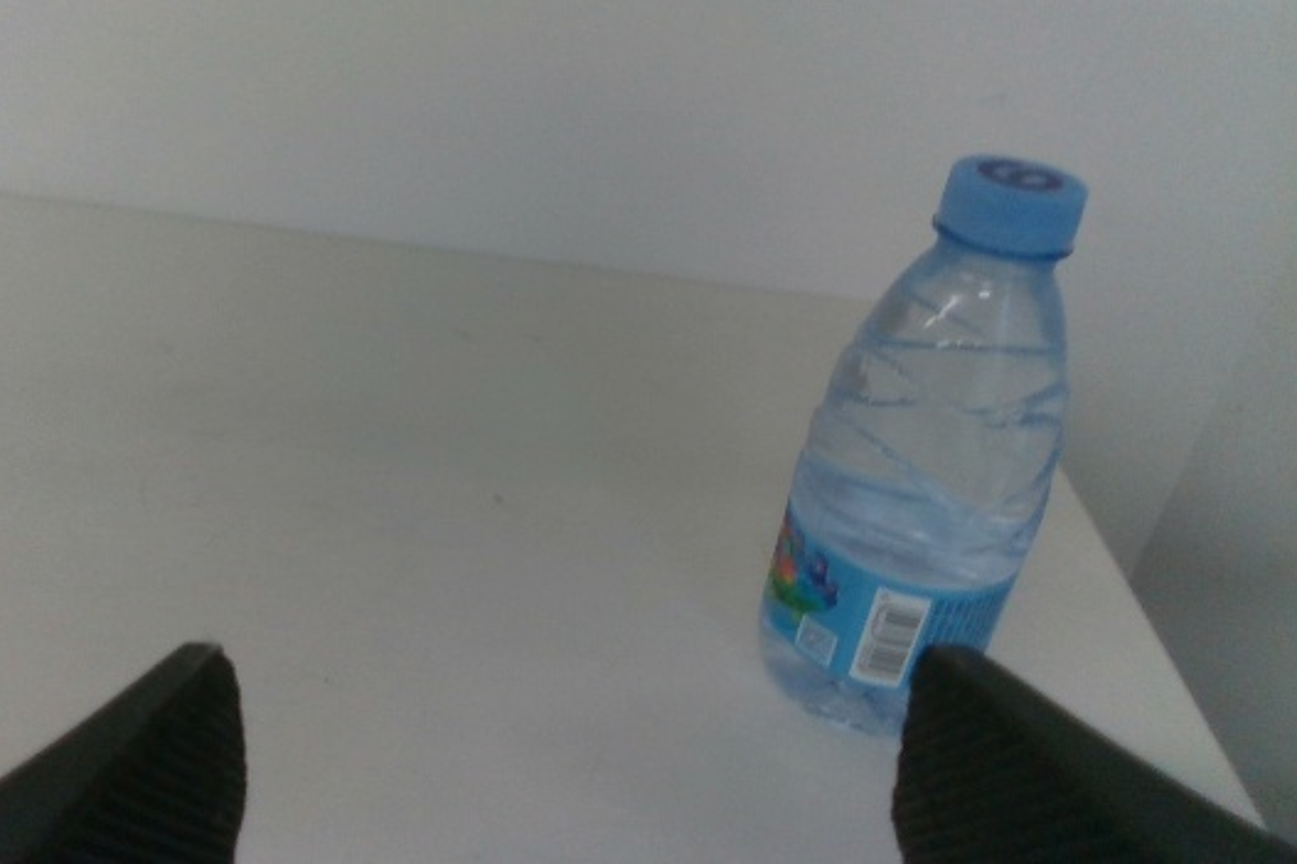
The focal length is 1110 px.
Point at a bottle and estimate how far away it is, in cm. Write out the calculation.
Location: (931, 449)
Edges: (837, 723), (1034, 163)
Span in the image = sqrt((1034 - 837)**2 + (723 - 163)**2) = 594 px
True span ~ 16.3 cm
Depth = focal length * true span / span in the image = 1110 * 16.3 / 594 = 30.5 cm
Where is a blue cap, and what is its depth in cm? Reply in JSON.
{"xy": [1015, 200], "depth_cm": 25.5}
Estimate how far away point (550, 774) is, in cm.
30.9
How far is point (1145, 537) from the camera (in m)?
0.650
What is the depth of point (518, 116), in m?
0.560
